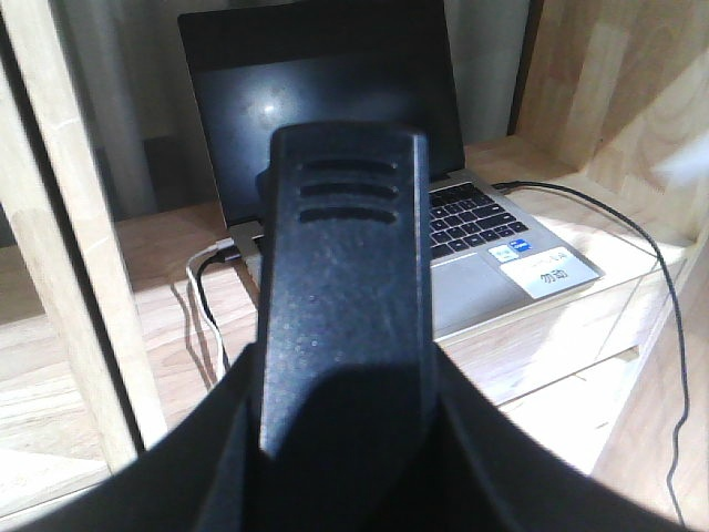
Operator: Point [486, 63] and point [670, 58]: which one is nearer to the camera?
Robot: Point [670, 58].
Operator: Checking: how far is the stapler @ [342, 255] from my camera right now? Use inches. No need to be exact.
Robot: 4 in.
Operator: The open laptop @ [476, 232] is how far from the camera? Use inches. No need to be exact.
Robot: 23 in.
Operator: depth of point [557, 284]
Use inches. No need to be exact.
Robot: 20 in.
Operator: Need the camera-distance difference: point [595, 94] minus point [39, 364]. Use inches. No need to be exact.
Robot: 9 in.
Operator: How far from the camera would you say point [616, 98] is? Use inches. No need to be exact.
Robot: 25 in.
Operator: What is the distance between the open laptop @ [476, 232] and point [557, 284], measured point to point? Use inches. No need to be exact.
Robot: 4 in.
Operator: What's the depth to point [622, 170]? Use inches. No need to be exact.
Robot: 26 in.
